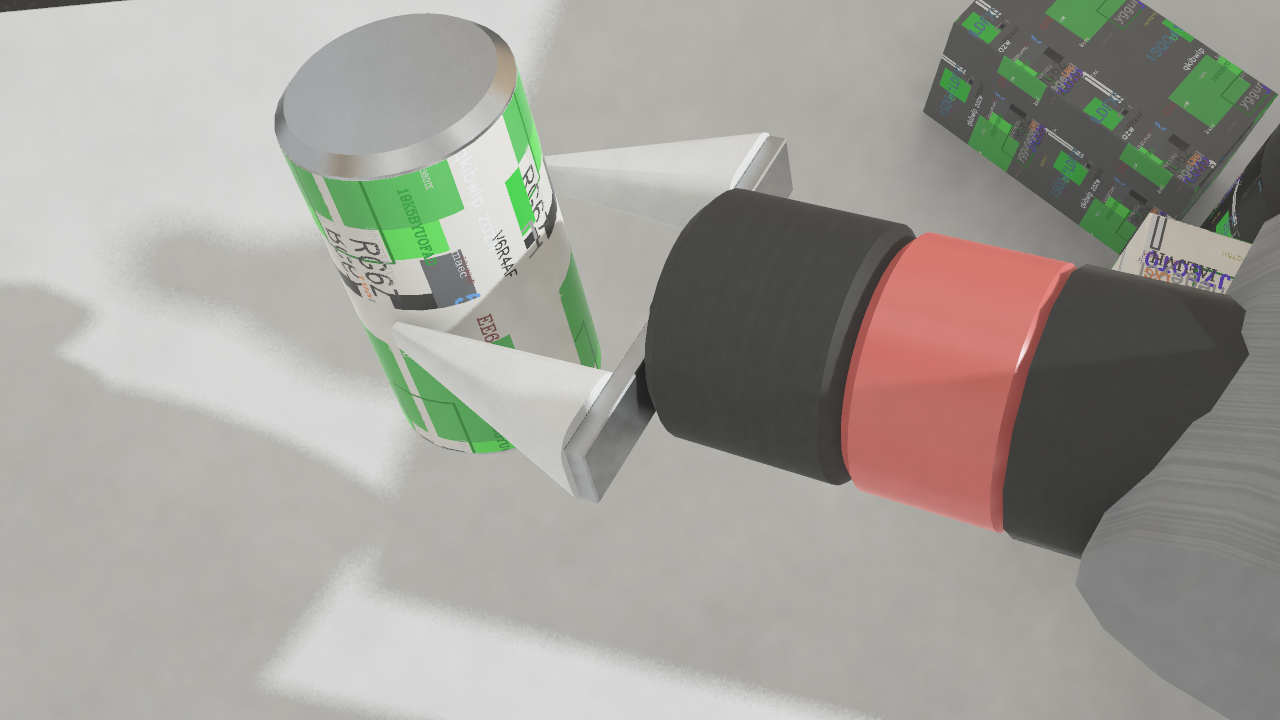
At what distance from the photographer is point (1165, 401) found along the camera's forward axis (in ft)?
1.061

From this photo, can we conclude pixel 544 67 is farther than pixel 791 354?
Yes

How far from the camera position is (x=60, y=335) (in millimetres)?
687

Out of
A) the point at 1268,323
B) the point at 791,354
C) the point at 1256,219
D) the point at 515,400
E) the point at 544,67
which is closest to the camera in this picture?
the point at 1268,323

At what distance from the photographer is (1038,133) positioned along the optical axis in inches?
26.87

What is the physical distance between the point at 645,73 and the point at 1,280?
0.317 meters

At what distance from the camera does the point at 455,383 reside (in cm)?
40.1

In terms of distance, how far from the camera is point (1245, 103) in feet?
2.138

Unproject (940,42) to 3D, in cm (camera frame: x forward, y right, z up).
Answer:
(75.2, 14.9, 15.7)

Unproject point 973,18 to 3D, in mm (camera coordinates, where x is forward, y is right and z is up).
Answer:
(667, 147, 150)

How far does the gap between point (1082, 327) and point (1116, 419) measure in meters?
0.023

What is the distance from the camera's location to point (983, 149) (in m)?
0.722

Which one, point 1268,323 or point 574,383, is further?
point 574,383

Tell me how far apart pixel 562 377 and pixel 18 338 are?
1.314 ft

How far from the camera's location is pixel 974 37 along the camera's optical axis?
66.4 cm

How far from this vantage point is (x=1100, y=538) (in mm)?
326

